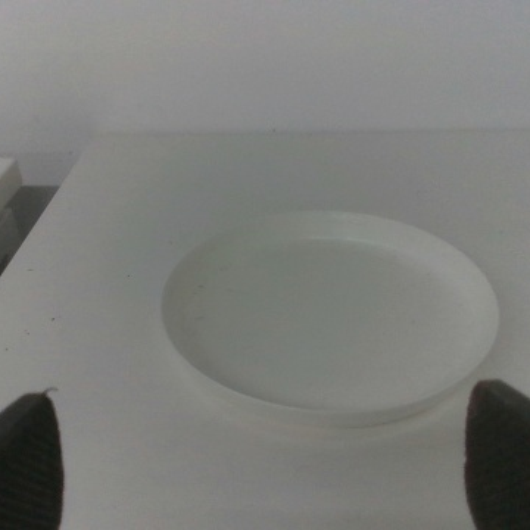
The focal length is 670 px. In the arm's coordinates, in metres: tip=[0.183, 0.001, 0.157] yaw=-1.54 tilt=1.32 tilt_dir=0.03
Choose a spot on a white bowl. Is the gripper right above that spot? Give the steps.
White bowl: pixel (330, 318)
Where the gripper would land: below the image
Gap right in the image ~ 0.050 m
Gap up in the image ~ 0.217 m
Image right, in the arm's axes = (cos(yaw), sin(yaw)) = (cos(-1.54), sin(-1.54)) = (0.031, -1.000)
Image up, in the arm's axes = (-sin(yaw), cos(yaw)) = (1.000, 0.031)
Move = gap right * image right + gap up * image up = 0.050 * (0.031, -1.000) + 0.217 * (1.000, 0.031) = (0.219, -0.043) m
Goal = tip + move = (0.183, 0.001) + (0.219, -0.043) = (0.402, -0.042) m
Length of the move = sqrt(0.219**2 + (-0.043)**2) = 0.223 m
Lined up (within 0.02 m)? 0.223 >= 0.02, so no
